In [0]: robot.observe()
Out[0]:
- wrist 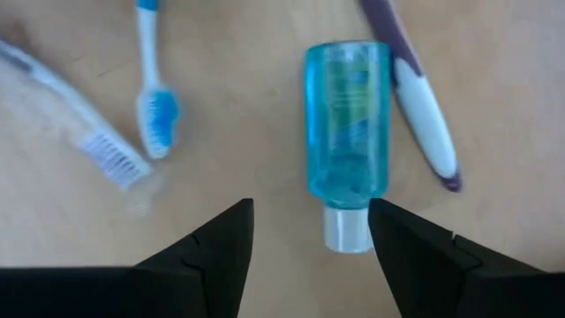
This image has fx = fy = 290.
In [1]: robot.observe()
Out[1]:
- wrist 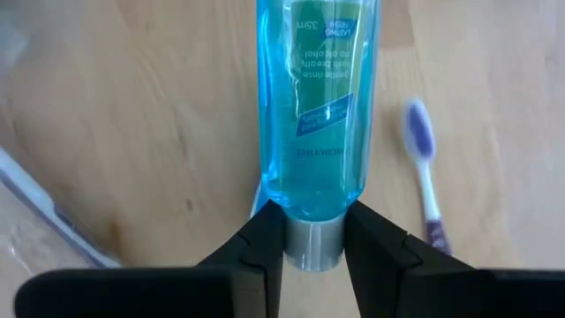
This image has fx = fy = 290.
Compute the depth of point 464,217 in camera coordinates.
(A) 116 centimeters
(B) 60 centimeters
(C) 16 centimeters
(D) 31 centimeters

(C) 16 centimeters

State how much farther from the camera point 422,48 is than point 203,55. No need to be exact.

3 centimeters.

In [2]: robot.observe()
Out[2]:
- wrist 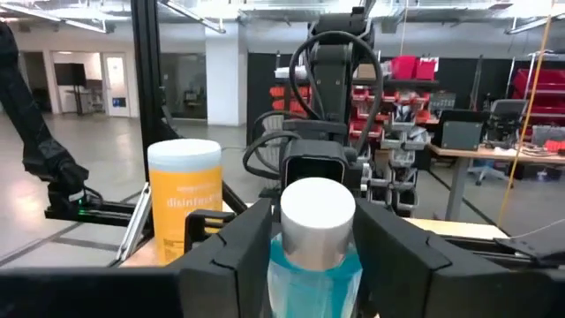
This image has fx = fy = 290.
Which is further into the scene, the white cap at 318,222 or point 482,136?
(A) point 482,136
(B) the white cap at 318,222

(A) point 482,136

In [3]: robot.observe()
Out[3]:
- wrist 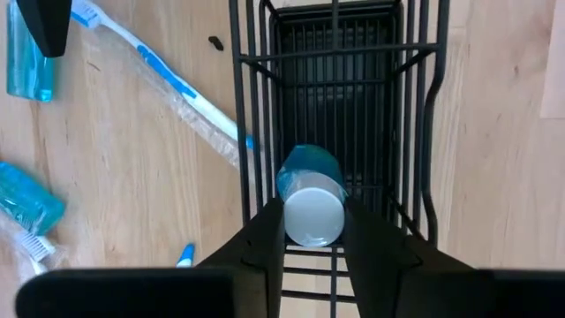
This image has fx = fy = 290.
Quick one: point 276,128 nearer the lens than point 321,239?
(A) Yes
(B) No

(B) No

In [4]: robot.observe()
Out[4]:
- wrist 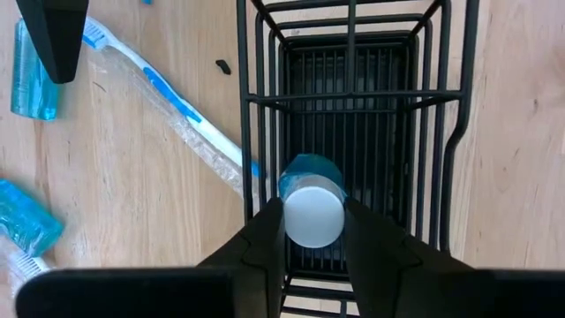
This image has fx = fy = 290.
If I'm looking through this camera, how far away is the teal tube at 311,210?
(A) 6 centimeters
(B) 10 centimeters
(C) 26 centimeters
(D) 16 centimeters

(B) 10 centimeters

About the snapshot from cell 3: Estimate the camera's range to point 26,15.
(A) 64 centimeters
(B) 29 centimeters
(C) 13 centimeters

(C) 13 centimeters

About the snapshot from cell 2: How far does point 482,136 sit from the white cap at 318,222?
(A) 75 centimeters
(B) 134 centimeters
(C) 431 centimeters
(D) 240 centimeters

(D) 240 centimeters

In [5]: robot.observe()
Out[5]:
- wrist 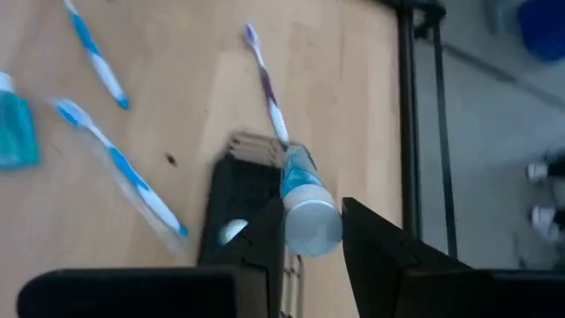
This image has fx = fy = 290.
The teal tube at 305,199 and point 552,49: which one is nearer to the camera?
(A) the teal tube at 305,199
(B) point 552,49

(A) the teal tube at 305,199

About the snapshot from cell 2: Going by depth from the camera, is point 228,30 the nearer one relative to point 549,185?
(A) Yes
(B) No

(B) No

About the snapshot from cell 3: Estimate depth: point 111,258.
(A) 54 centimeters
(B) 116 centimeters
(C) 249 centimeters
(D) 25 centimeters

(D) 25 centimeters

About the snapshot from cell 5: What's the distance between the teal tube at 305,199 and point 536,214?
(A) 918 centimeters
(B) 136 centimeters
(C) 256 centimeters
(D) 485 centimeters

(C) 256 centimeters

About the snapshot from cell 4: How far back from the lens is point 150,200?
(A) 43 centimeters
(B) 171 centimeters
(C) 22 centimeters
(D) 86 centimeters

(C) 22 centimeters

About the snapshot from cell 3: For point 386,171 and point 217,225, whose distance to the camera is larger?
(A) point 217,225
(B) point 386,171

(A) point 217,225

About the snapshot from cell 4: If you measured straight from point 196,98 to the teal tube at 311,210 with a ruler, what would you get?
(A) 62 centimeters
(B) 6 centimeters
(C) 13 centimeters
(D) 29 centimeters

(C) 13 centimeters

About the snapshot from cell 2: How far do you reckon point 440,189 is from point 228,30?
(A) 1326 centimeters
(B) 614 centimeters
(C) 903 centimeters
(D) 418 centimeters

(D) 418 centimeters

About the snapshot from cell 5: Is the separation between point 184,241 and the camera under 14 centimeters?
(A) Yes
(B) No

(B) No

